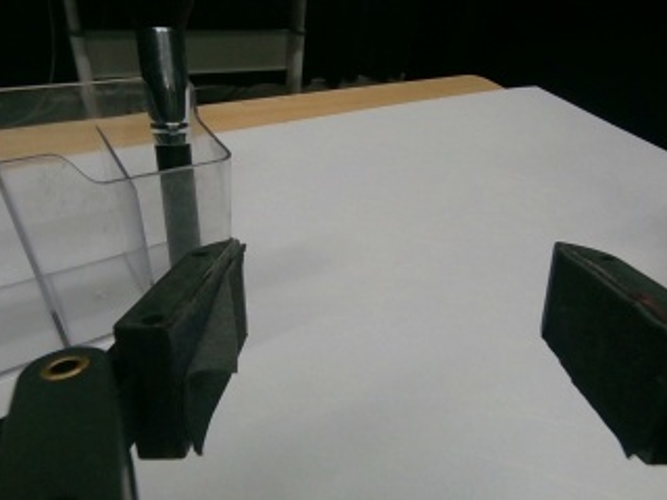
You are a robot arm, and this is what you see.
Can you tell me which is farther away, the spot at pixel x=28, y=48 or the spot at pixel x=588, y=142?
a. the spot at pixel x=588, y=142
b. the spot at pixel x=28, y=48
=> b.
Need depth of the brush located at x=169, y=126 from the camera.
a. 21.4cm
b. 14.4cm
=> a.
The spot at pixel x=228, y=226 further away than the spot at pixel x=394, y=28?
a. No
b. Yes
=> a.
How far does the camera sit from the spot at pixel x=618, y=334?
a. 7.5cm
b. 16.2cm
c. 3.5cm
=> a.
Does the spot at pixel x=92, y=276 appear closer to the camera than the spot at pixel x=338, y=71 in this picture?
a. No
b. Yes
=> b.
distance the brush located at x=169, y=126 and the spot at pixel x=338, y=71
a. 113.2cm
b. 54.1cm
c. 237.2cm
d. 25.8cm
=> c.
what is distance between the spot at pixel x=618, y=334 and the spot at pixel x=228, y=226
a. 38.6cm
b. 8.7cm
c. 18.3cm
=> c.
